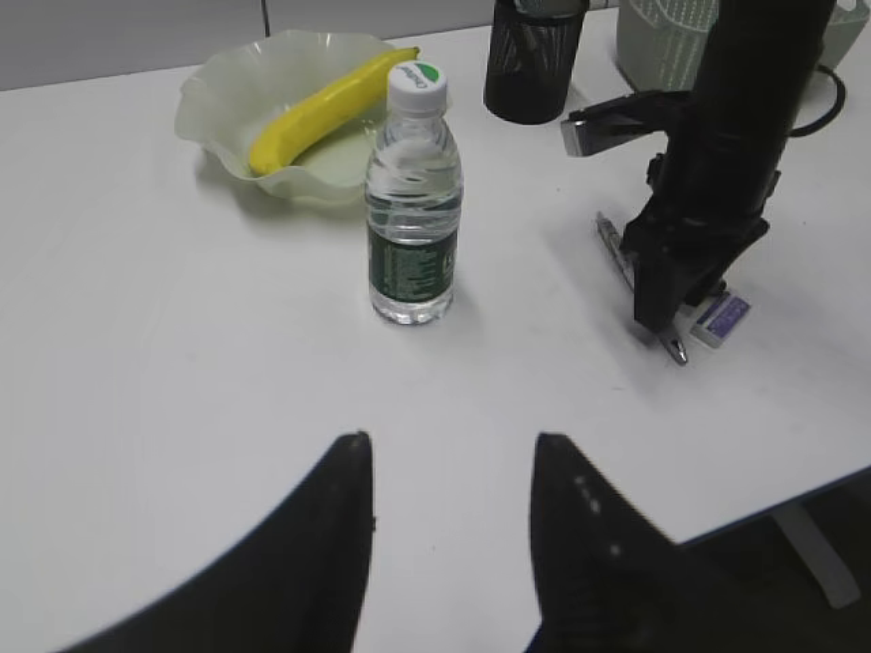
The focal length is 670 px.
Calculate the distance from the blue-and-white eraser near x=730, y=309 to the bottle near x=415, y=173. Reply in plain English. Roughly 9.8 inches.
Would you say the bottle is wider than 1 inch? Yes
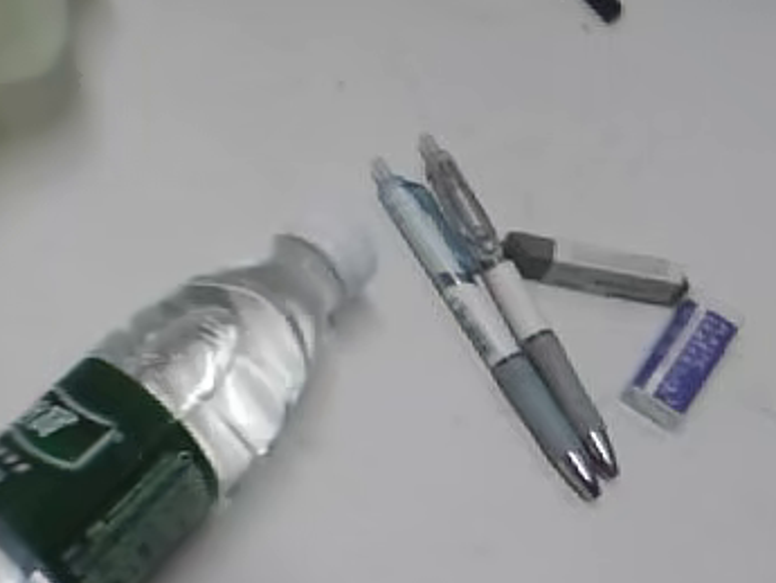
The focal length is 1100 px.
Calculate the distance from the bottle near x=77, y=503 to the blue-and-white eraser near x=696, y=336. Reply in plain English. Roughly 9.1 inches.
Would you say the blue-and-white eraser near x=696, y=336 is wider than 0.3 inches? Yes
